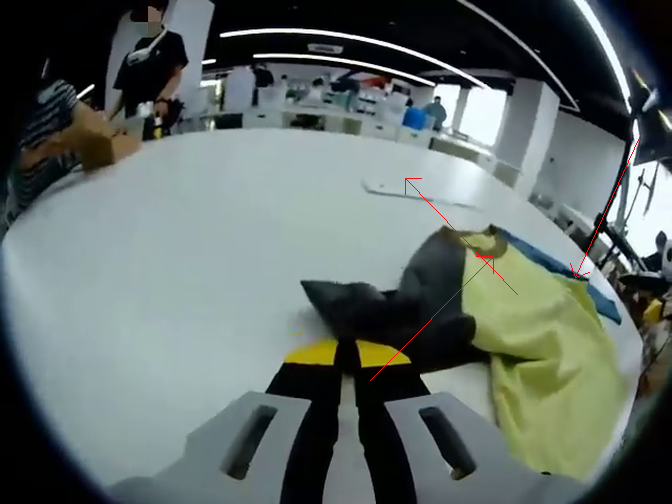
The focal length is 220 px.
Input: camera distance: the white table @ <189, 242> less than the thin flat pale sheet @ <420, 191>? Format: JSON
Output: {"result": true}
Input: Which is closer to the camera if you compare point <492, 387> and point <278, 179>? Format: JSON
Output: {"result": "point <492, 387>"}
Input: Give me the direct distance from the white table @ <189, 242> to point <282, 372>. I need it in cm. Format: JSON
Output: {"result_cm": 19.4}
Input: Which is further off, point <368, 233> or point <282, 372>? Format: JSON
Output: {"result": "point <368, 233>"}
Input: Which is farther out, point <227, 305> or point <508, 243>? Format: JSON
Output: {"result": "point <508, 243>"}
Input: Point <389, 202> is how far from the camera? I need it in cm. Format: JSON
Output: {"result_cm": 34.5}
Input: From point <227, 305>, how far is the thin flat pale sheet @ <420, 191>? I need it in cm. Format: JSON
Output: {"result_cm": 38.2}
